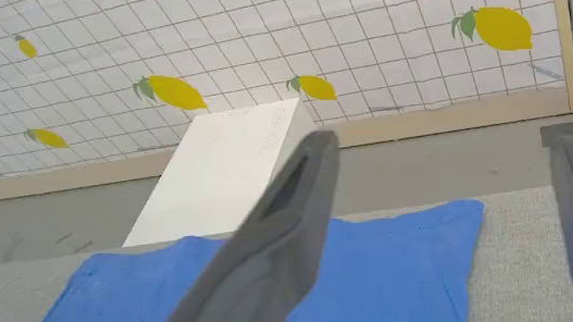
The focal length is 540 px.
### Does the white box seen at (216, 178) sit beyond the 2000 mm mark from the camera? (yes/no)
no

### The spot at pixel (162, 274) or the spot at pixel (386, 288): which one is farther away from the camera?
That's the spot at pixel (162, 274).

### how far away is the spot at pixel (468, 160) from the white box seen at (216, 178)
Roughly 414 mm in a straight line.

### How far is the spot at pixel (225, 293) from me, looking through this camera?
Its depth is about 76 mm.

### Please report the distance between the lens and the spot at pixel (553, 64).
About 777 mm from the camera.

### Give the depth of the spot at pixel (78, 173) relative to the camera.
About 1316 mm.

